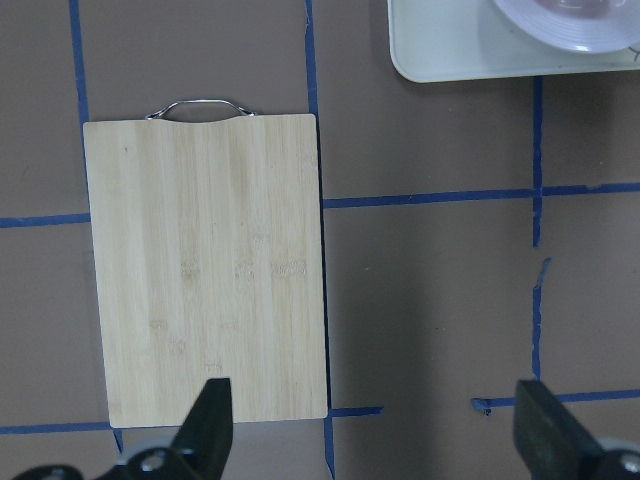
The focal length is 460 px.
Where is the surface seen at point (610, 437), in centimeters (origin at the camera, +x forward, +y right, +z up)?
(53.5, 33.4, -22.7)

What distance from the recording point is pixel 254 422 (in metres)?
0.526

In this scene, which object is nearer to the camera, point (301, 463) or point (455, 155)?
point (455, 155)

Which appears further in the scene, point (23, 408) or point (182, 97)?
point (23, 408)

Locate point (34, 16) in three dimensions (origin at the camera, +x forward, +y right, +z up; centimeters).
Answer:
(47.1, -29.4, 23.1)

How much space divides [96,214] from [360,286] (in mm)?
291

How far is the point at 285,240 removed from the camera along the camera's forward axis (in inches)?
19.50

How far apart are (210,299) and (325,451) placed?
22.0cm

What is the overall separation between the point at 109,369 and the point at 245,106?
0.321m

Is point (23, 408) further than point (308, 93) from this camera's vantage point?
Yes

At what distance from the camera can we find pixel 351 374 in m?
0.523

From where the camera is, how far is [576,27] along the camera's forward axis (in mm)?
477

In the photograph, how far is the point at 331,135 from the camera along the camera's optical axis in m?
0.493

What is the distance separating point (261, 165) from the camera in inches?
19.05

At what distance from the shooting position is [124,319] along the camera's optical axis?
1.648 feet

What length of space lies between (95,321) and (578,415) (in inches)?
21.88

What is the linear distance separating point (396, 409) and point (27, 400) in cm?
41.6

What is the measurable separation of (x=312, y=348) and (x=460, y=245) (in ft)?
0.647

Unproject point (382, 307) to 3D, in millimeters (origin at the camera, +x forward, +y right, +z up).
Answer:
(515, 67, -73)

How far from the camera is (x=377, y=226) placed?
1.655ft

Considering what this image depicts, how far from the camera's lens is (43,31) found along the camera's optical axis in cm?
47.3
